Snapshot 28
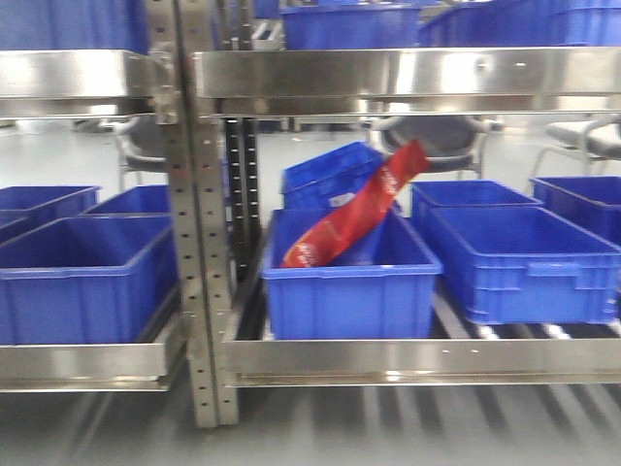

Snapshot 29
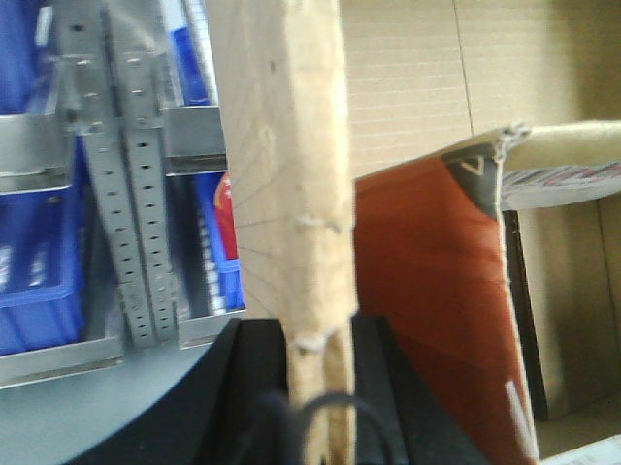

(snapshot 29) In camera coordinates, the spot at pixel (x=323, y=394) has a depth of 80 millimeters.
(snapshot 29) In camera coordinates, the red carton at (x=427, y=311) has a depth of 150 millimeters.
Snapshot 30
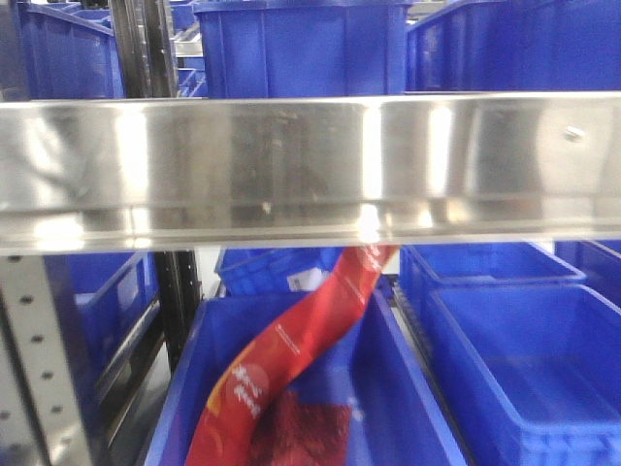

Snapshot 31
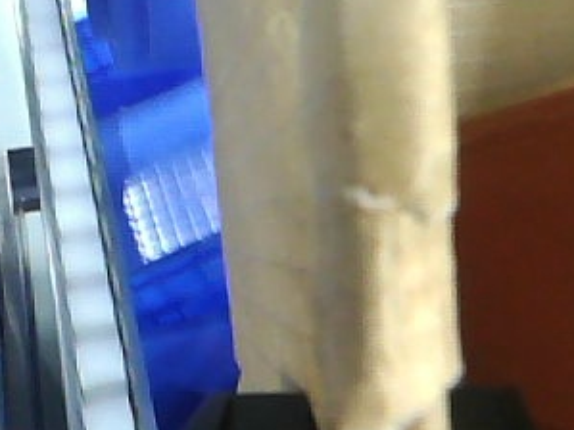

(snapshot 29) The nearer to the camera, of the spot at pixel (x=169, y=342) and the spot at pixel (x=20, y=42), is the spot at pixel (x=20, y=42).
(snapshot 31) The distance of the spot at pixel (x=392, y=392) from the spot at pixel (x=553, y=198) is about 115 millimeters.
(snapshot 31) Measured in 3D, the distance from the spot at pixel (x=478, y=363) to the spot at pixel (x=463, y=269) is 24 millimeters.
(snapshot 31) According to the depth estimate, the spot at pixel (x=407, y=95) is 82 millimeters from the camera.
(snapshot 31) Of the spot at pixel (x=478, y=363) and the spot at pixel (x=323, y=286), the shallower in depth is the spot at pixel (x=323, y=286).
